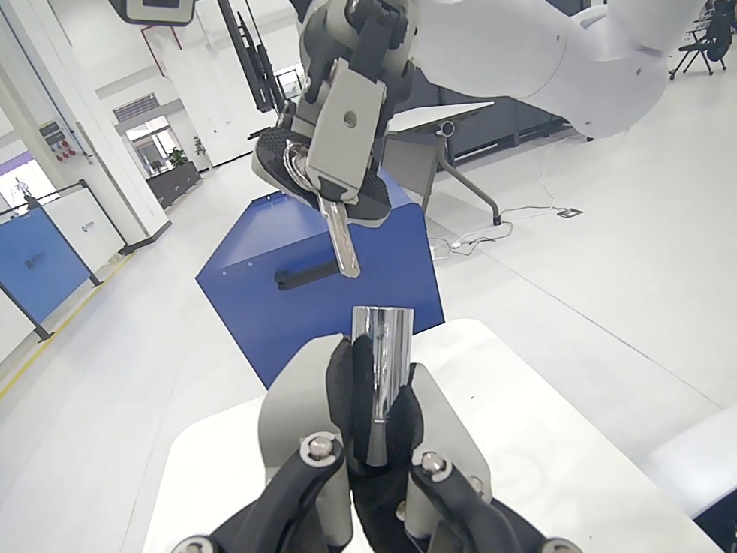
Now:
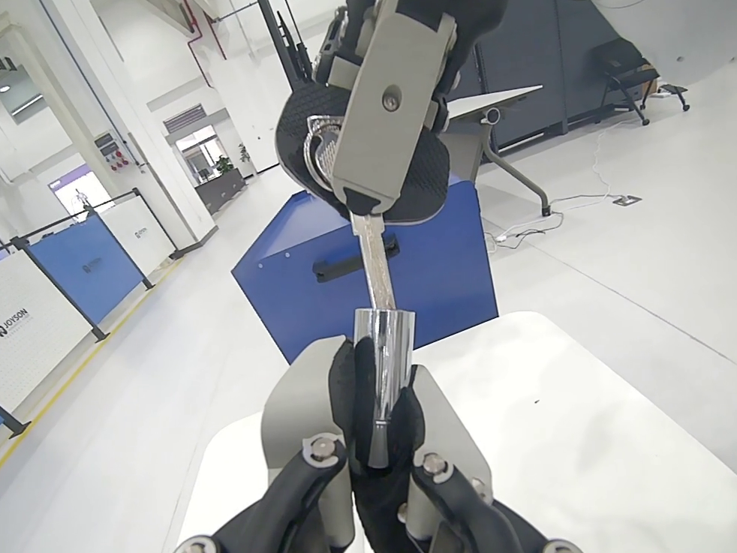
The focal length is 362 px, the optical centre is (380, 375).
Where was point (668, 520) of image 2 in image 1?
[568, 490]
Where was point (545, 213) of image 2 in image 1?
[496, 222]
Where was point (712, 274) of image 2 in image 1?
[640, 283]
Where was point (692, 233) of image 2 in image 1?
[625, 245]
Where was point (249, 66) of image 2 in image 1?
[206, 57]
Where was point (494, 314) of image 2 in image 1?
[441, 320]
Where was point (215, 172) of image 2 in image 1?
[168, 165]
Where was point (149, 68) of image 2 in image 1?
[100, 56]
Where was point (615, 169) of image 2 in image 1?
[560, 183]
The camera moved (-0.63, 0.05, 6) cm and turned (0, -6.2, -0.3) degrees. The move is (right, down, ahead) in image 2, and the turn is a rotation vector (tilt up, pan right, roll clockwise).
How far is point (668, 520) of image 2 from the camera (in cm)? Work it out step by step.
Match in image 1: (568, 490)
Lens distortion: too large to triangulate
Depth by eye ≈ 29.0 cm
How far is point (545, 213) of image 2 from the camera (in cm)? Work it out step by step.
Match in image 1: (496, 222)
Lens distortion: small
Without the rotation = (496, 222) rotated by (0, 6.2, 0.3) degrees = (542, 216)
Disparity in x = 542 - 545 = -3 px, too small to triangulate
Depth by eye ≈ 230.0 cm
